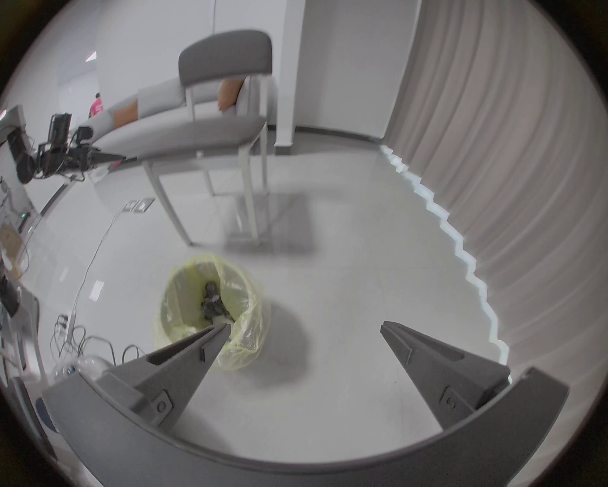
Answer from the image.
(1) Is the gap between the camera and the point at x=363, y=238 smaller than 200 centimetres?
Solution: Yes.
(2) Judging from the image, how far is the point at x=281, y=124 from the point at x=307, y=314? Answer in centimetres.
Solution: Looks like 129 centimetres.
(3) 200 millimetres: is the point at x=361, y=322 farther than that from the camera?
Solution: Yes.
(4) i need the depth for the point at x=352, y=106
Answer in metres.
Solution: Its depth is about 1.44 metres.
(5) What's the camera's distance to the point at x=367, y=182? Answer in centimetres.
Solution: It's about 114 centimetres away.
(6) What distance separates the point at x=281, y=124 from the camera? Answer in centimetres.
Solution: Estimated at 108 centimetres.
